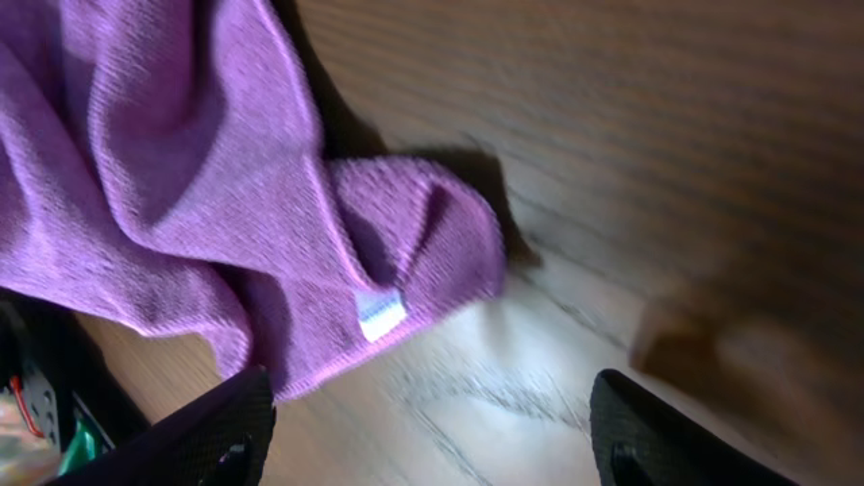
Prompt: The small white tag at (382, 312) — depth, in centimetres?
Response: 13 centimetres

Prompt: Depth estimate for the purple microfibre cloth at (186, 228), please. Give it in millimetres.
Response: 150 millimetres

